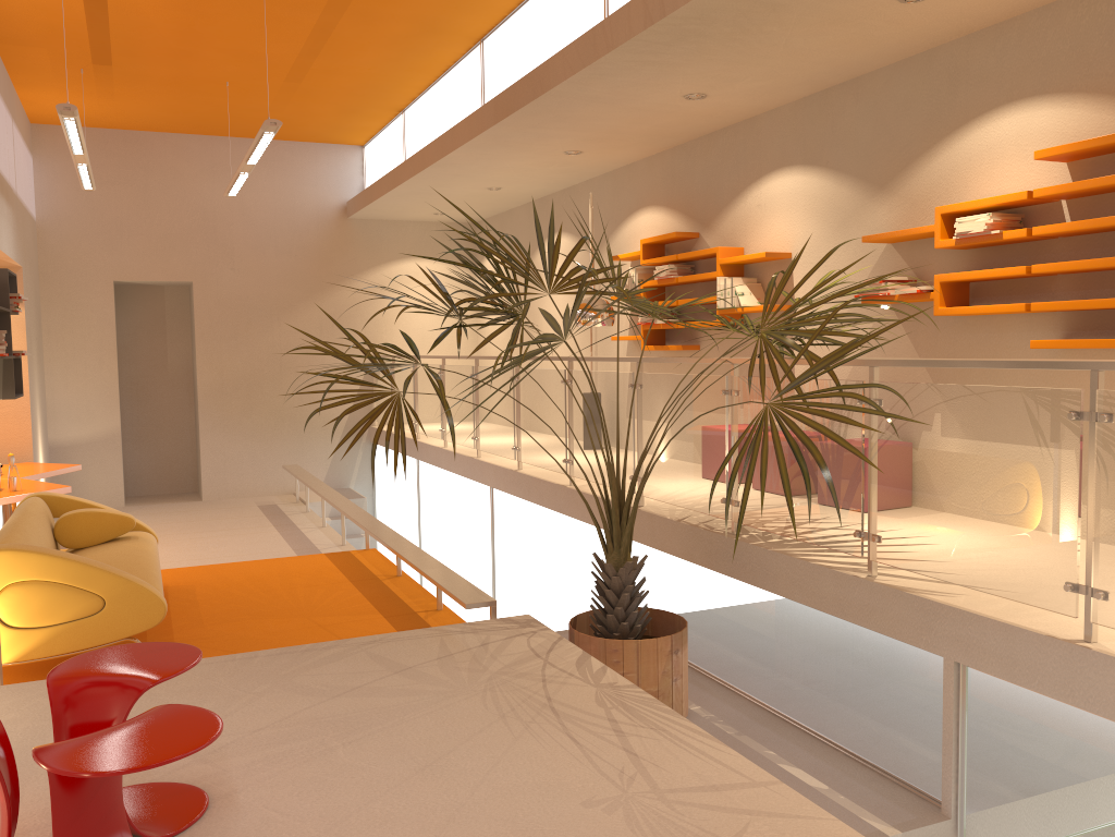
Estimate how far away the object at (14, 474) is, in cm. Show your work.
Opposite edges: (12, 453), (12, 492)
Real span: about 28.6 cm
Span in the image = 492 - 453 = 39 px
Focal length: about 970 px
Distance = focal length * real span / span in the image = 970 * 28.6 / 39 = 711.3 cm
